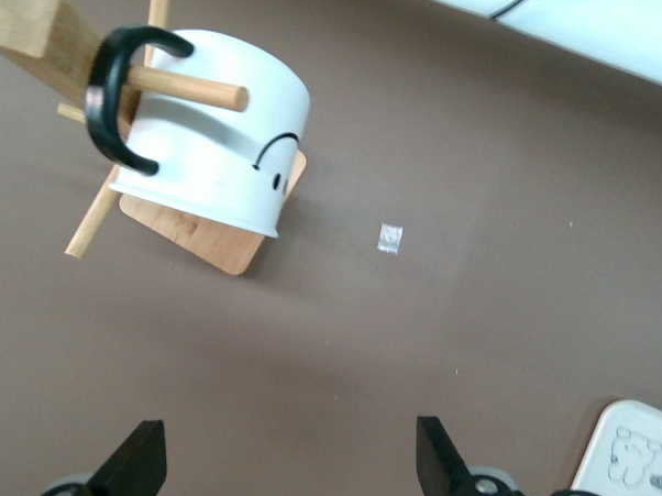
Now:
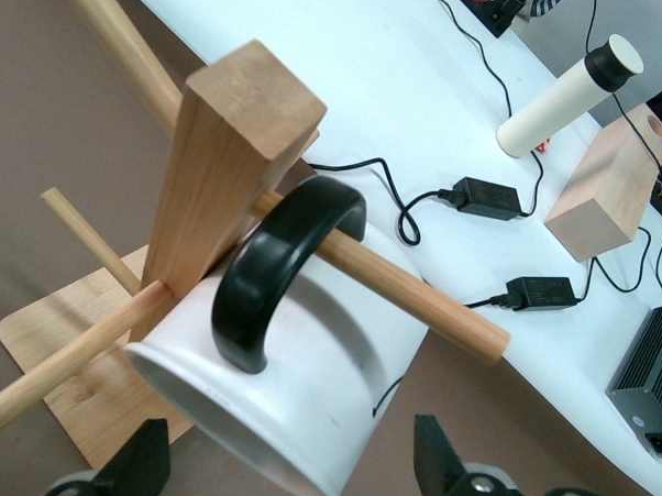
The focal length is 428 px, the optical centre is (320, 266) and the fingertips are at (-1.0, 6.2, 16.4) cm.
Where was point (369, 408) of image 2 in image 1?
[246, 165]
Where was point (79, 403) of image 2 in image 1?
[192, 234]
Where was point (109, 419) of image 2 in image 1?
[215, 237]
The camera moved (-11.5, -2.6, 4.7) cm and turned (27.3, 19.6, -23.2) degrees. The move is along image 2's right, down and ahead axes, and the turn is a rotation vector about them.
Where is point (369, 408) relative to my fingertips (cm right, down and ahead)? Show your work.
Same point in image 1: (246, 165)
Lens distortion: small
Corrected for the turn = (246, 165) rotated by (-27.3, -19.6, 23.2) degrees = (93, 313)
Disparity in x = 93 − 369 = -276 px
Pixels from centre = 93 − 320 = -227 px
Depth = (focal length × move right − pixels from centre × move ahead) / disparity = (428 × (-11.5) − (-227) × 4.7) / (-276) = (-4922 − (-1066.9)) / (-276) = -3855.1 / (-276) = 14.0 cm
Right of the camera = (x − centre x) × depth / focal length = (369 − 320) × 14.0 / 428 = 1.6 cm
Down from the camera = (y − centre y) × depth / focal length = (408 − 266) × 14.0 / 428 = 4.6 cm
From the fingertips = (right, down, depth) − fingertips = (1.6, 4.6, 14.0) − (-1.0, 6.2, 16.4) = (2.6, -1.6, -2.4) cm
Would the fingertips close on that exact spot? maybe
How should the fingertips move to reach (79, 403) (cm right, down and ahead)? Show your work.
Same point in image 1: (192, 234)
Lens distortion: small
Corrected for the turn = (192, 234) rotated by (-27.3, -19.6, 23.2) degrees = (-21, 359)
Disparity in x = -21 − 79 = -100 px
Pixels from centre = -21 − 320 = -341 px
Depth = (focal length × move right − pixels from centre × move ahead) / disparity = (428 × (-11.5) − (-341) × 4.7) / (-100) = (-4922 − (-1602.7)) / (-100) = -3319.3 / (-100) = 33.2 cm
Right of the camera ≈ -18.9 cm
Down from the camera ≈ 10.7 cm
From the fingertips = (right, down, depth) − fingertips = (-18.9, 10.7, 33.2) − (-1.0, 6.2, 16.4) = (-17.9, 4.5, 16.8) cm
Would the fingertips close on that exact spot? no
